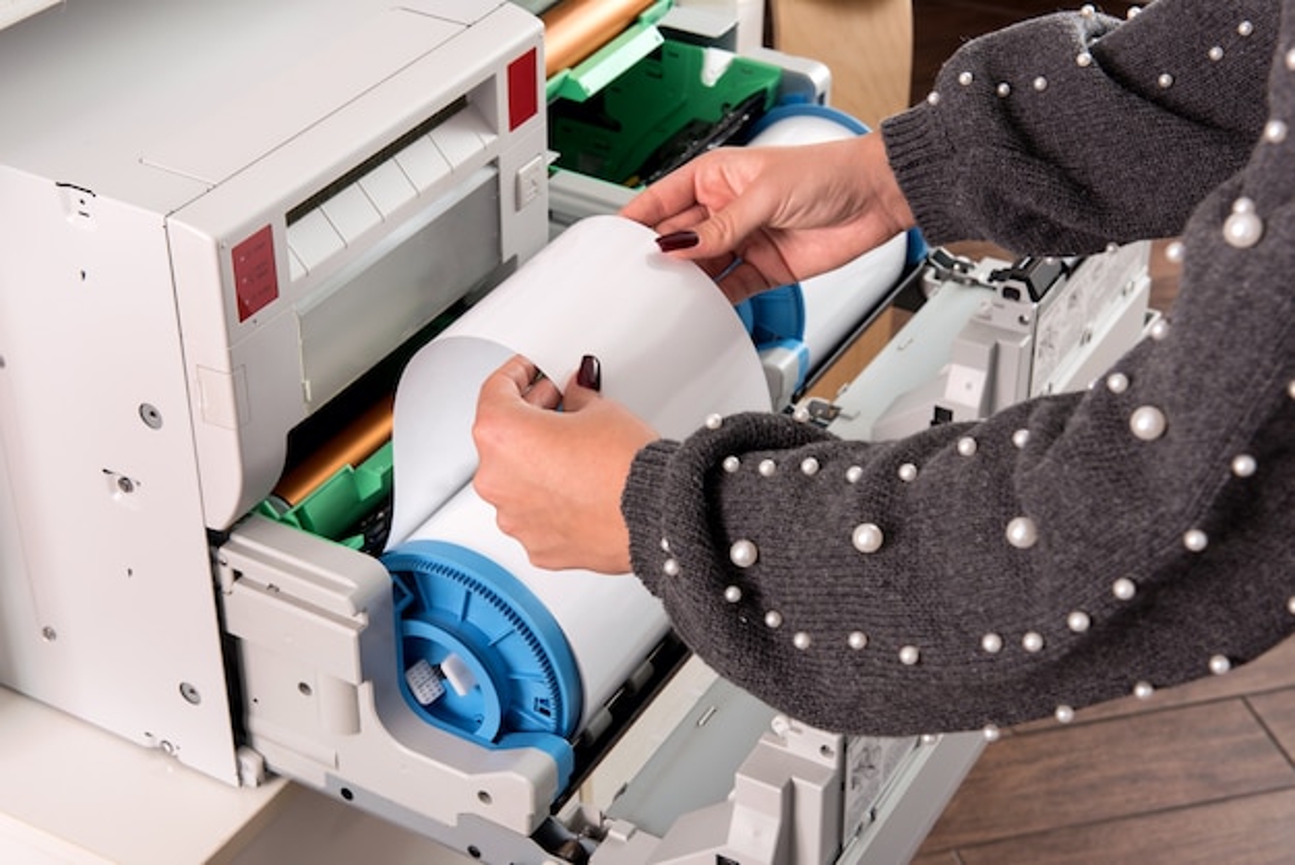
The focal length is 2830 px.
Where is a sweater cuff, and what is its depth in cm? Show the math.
Pixel: (646, 510)
Endpoints: (644, 584), (654, 441)
Apparent size = √((654 − 644)² + (584 − 441)²) = 143 px
True size ≈ 5.9 cm
Depth = focal length × true size / apparent size = 2830 × 5.9 / 143 = 116.8 cm
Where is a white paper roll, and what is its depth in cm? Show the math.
Pixel: (642, 369)
Endpoints: (584, 721), (638, 224)
Apparent size = √((638 − 584)² + (721 − 224)²) = 500 px
True size ≈ 24.8 cm
Depth = focal length × true size / apparent size = 2830 × 24.8 / 500 = 140.4 cm
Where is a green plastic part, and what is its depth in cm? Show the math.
Pixel: (658, 112)
Endpoints: (557, 152), (776, 67)
Apparent size = √((776 − 557)² + (152 − 67)²) = 235 px
True size ≈ 14.6 cm
Depth = focal length × true size / apparent size = 2830 × 14.6 / 235 = 175.8 cm
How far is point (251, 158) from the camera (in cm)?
133.0
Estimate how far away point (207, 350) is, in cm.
131.3
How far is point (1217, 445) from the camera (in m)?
1.025
